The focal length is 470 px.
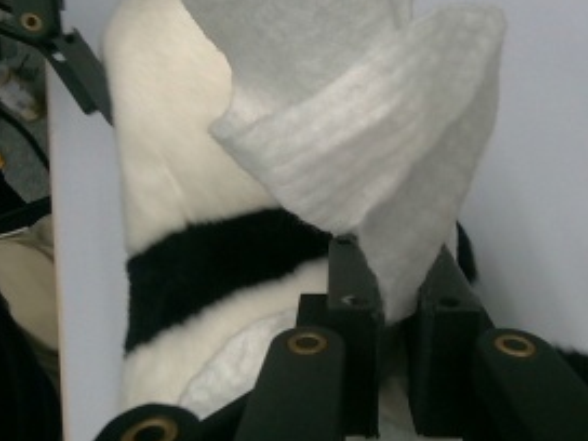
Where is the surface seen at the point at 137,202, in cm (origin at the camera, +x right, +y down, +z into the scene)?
(-4.6, -0.5, 14.3)

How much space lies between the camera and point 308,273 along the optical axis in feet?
0.354

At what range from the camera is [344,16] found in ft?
0.272

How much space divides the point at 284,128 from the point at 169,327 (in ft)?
0.237

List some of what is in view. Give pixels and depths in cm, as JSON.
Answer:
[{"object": "white wipe", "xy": [366, 158], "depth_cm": 8.5}]

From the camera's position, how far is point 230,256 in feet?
0.429

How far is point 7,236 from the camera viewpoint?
420mm

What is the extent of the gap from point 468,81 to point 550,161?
0.709ft

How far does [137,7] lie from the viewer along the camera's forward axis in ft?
0.478

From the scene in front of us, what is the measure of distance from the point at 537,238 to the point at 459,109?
0.195 metres

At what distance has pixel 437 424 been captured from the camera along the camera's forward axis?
7.8 centimetres

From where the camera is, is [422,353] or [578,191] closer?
[422,353]

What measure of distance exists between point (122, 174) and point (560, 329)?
216 millimetres

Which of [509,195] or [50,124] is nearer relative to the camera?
[509,195]

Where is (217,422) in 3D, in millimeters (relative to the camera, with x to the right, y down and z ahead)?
(-10, 28, 64)

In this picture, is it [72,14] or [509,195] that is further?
[72,14]

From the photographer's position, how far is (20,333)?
366mm

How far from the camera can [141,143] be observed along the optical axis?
0.139 m
